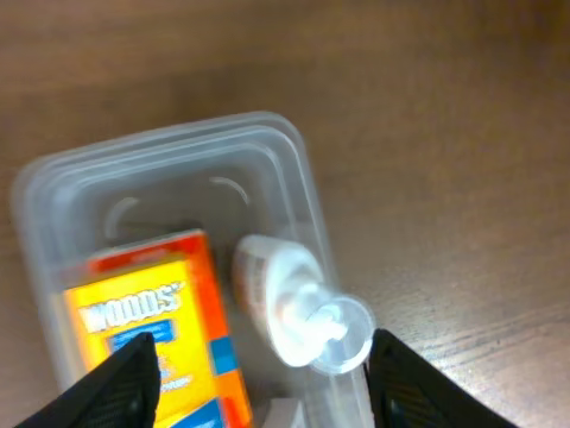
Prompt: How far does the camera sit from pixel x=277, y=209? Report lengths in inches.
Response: 11.1 in.

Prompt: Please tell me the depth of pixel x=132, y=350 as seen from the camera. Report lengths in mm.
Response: 82 mm.

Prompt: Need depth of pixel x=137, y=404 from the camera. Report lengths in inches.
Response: 3.1 in.

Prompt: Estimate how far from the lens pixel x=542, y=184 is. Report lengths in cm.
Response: 33.9 cm.

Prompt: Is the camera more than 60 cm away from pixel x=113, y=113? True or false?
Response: False.

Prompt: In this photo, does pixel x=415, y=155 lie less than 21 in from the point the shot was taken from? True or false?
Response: True.

